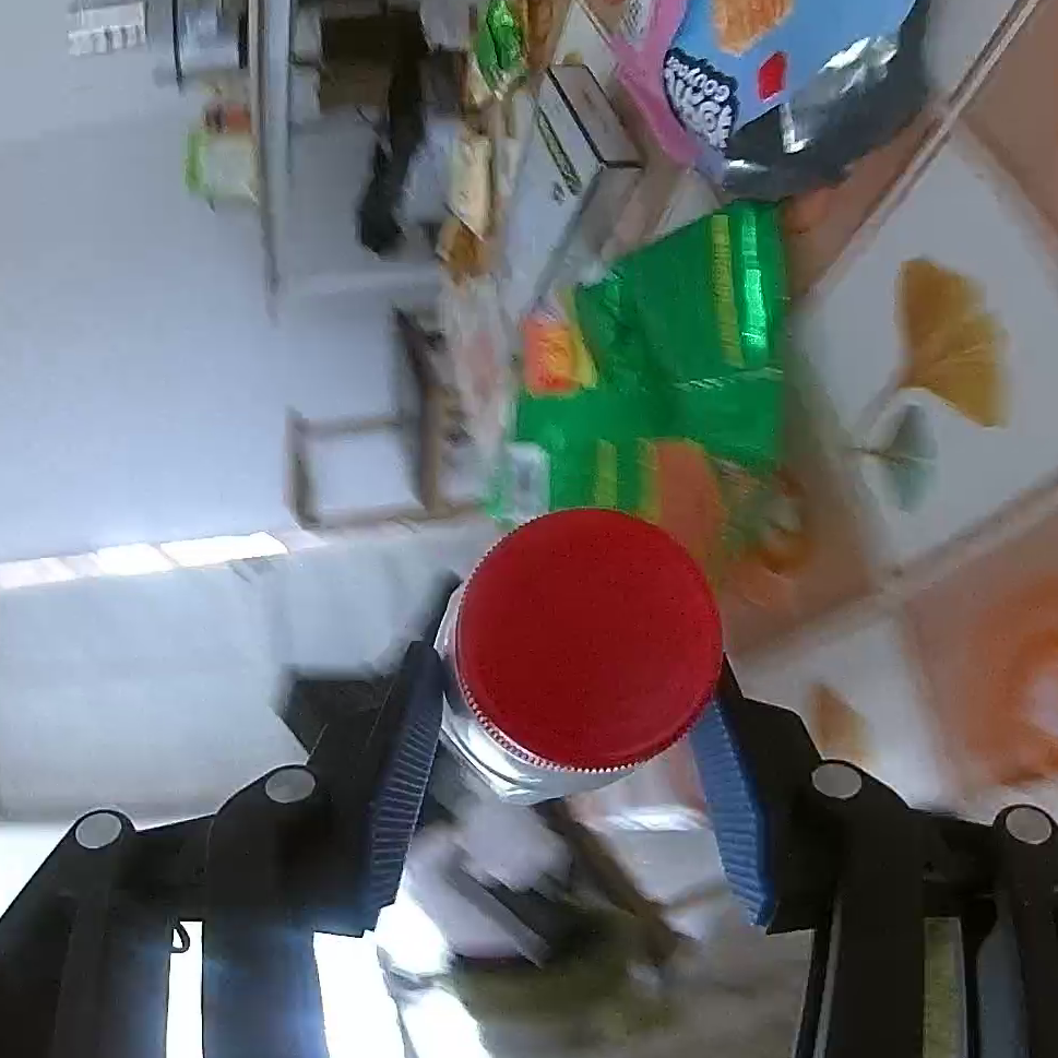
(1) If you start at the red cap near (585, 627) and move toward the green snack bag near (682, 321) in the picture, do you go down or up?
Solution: Up.
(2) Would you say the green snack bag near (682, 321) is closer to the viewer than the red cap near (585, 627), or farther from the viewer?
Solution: Farther.
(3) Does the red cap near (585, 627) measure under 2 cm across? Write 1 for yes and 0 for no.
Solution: 0
